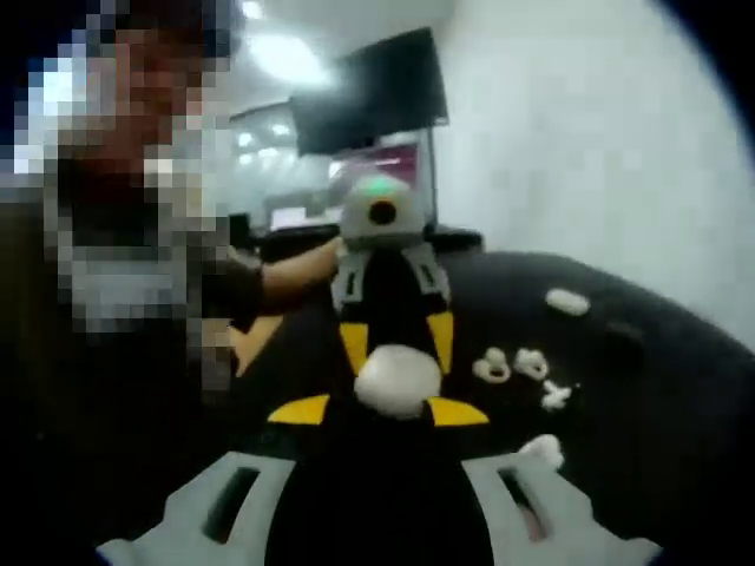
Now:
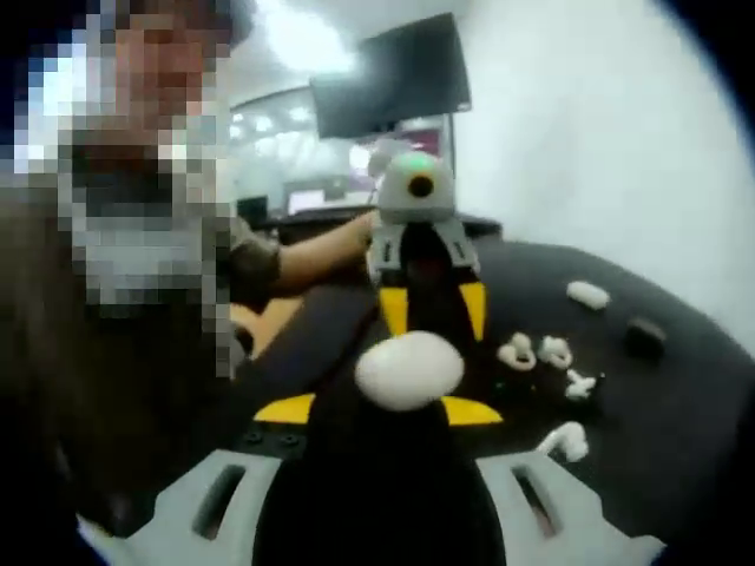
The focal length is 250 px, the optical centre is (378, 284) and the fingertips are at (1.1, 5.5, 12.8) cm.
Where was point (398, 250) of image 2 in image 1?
[361, 281]
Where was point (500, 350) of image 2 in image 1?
[475, 365]
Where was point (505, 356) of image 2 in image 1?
[479, 371]
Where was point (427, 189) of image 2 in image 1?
[390, 215]
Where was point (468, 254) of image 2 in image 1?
[438, 278]
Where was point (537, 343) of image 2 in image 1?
[512, 356]
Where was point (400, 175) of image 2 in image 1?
[361, 202]
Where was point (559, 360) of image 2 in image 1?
[535, 371]
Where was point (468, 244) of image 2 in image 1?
[438, 268]
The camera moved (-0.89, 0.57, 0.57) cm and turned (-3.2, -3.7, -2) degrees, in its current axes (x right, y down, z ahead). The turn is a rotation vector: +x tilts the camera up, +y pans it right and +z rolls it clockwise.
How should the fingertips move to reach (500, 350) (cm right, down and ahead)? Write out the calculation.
In image 1: (475, 365)
Lens distortion: too large to triangulate
Estimated depth ~ 16.5 cm
Right of the camera ~ 9.1 cm
Down from the camera ~ 4.9 cm
From the fingertips = (right, down, depth) - fingertips = (9.1, 4.9, 16.5) - (1.1, 5.5, 12.8) = (8.0, -0.6, 3.7) cm
Between the fingers? no
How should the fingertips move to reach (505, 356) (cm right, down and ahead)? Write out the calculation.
In image 1: (479, 371)
Lens distortion: too large to triangulate
Estimated depth ~ 15.9 cm
Right of the camera ~ 9.2 cm
Down from the camera ~ 5.2 cm
From the fingertips = (right, down, depth) - fingertips = (9.2, 5.2, 15.9) - (1.1, 5.5, 12.8) = (8.1, -0.3, 3.1) cm
Between the fingers? no
